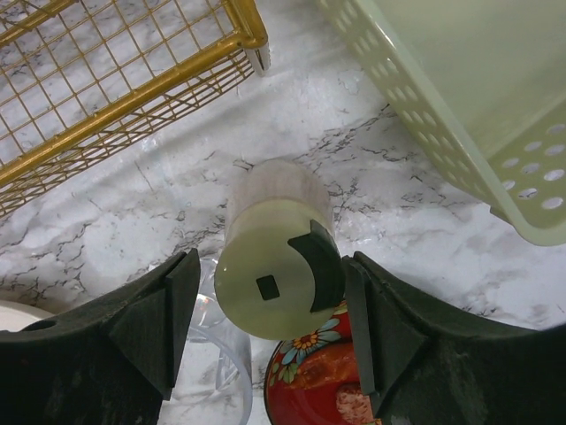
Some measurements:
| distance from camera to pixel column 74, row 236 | 22.9 cm |
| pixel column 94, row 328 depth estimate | 7.1 cm |
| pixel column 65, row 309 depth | 24.3 cm |
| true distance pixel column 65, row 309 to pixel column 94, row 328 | 21.3 cm |
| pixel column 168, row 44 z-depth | 19.8 cm |
